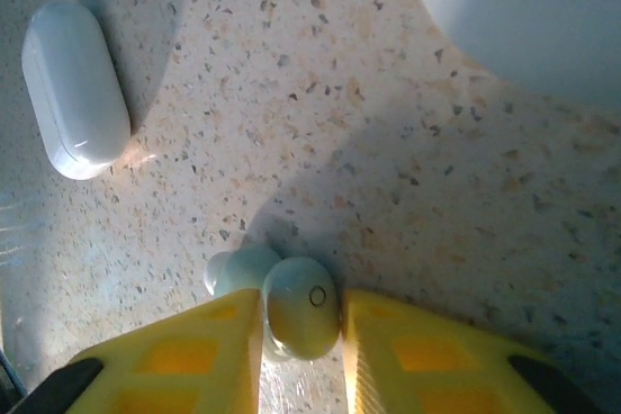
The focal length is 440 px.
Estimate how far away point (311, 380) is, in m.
0.11
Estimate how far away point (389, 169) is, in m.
0.08
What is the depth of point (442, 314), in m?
0.08
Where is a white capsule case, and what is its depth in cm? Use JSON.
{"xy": [72, 82], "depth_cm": 14.0}
